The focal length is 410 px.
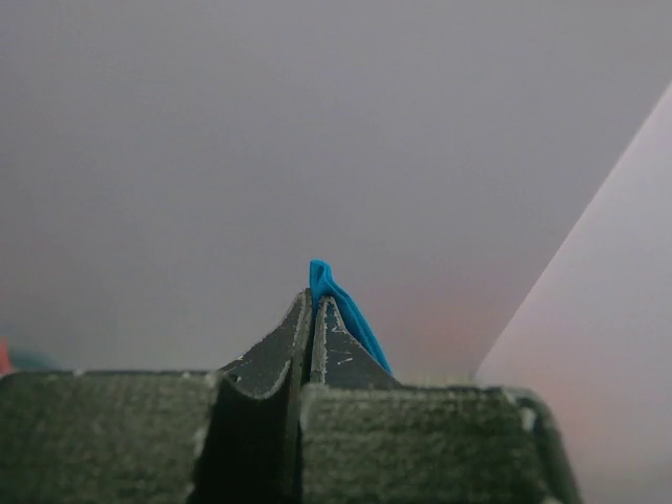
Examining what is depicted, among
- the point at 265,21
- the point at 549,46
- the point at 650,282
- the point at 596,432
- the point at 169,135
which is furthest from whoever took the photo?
the point at 596,432

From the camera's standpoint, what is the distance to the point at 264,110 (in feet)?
1.84

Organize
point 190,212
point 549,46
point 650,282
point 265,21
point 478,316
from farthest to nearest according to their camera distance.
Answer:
point 478,316
point 650,282
point 549,46
point 190,212
point 265,21

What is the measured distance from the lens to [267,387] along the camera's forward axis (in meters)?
0.07

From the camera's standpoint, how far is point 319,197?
2.176 feet

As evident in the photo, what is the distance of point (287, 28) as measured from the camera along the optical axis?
0.52 metres

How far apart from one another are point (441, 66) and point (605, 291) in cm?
58.5

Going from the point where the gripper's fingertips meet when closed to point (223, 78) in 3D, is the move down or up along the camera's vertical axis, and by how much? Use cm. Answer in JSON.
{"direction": "up", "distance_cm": 24.3}

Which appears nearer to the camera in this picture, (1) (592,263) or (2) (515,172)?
(2) (515,172)

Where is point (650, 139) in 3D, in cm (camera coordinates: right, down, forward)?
(62.5, -22.8, 80.3)

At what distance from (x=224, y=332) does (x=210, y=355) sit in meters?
0.06

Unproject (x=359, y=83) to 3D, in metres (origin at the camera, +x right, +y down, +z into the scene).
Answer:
(0.036, -0.244, 0.585)

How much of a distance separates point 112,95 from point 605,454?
104.5cm

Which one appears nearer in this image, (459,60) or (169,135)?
(169,135)

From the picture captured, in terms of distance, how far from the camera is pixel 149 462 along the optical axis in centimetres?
2.9

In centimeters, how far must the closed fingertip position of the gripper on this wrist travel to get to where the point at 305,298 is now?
1.3

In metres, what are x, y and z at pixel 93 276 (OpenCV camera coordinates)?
(-0.354, 0.032, 0.600)

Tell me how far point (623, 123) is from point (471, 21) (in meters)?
0.44

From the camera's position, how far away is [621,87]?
75.6 centimetres

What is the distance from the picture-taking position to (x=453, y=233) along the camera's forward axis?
807 millimetres

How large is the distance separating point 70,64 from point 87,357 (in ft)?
1.47

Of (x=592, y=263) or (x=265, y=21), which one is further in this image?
(x=592, y=263)

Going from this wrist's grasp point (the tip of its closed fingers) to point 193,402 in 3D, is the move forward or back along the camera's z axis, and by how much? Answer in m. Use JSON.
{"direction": "back", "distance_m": 0.116}

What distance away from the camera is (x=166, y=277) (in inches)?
25.23

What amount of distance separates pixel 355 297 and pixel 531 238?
1.375 feet

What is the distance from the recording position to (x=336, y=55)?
21.80 inches

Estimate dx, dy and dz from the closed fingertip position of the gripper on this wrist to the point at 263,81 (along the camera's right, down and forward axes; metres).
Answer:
(-0.089, -0.247, 0.392)
